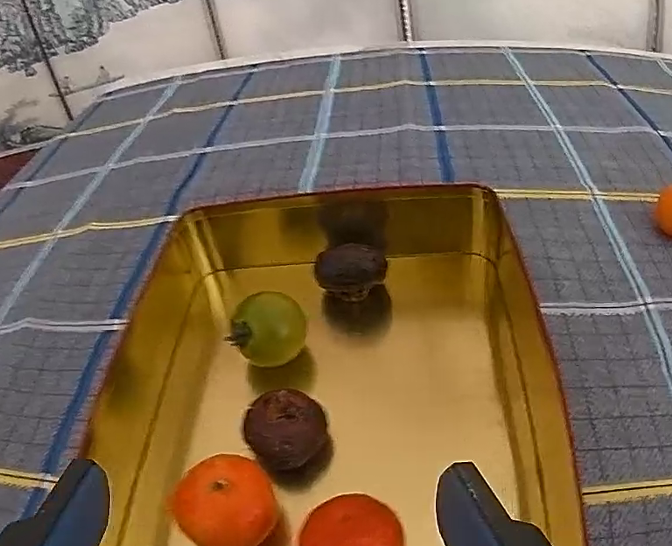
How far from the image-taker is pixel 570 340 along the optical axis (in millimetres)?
251

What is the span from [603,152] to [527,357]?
24.7 centimetres

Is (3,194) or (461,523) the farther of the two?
(3,194)

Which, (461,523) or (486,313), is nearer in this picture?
(461,523)

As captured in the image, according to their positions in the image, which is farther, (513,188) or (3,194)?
(3,194)

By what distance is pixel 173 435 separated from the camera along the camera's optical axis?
0.23m

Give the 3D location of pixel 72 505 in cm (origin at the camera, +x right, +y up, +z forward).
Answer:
(-4.8, -4.2, 8.4)

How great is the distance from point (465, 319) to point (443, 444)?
0.247ft

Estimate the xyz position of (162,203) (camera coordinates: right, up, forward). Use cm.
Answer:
(-13.3, 5.5, 39.9)

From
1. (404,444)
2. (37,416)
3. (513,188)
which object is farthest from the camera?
(513,188)

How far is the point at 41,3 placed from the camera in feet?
3.61

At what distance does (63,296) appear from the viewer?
1.074ft

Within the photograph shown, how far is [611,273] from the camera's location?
28.3 centimetres

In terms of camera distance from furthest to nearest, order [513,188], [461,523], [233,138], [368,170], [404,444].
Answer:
[233,138] → [368,170] → [513,188] → [404,444] → [461,523]

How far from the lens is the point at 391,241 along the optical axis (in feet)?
0.99

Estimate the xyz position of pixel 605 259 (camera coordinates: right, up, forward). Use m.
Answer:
(0.161, 0.011, 0.293)

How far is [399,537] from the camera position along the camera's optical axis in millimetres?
165

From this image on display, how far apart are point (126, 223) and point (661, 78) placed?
0.58m

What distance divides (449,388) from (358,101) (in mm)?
341

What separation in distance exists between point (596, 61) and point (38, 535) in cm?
66.6

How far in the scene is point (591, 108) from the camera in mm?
450

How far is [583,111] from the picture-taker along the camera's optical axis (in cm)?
44.5

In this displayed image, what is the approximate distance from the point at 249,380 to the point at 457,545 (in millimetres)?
175
